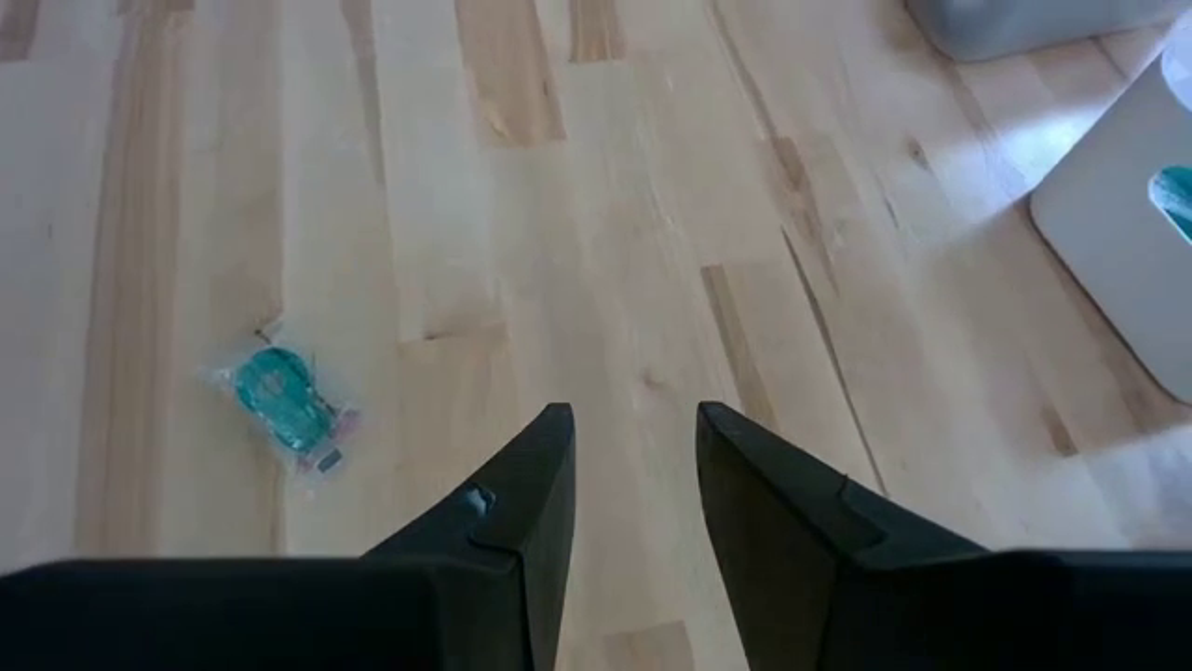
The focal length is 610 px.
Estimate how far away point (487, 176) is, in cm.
28.2
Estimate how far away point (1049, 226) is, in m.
0.279
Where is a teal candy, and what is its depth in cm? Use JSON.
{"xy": [280, 397], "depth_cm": 22.4}
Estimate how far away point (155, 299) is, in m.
0.248
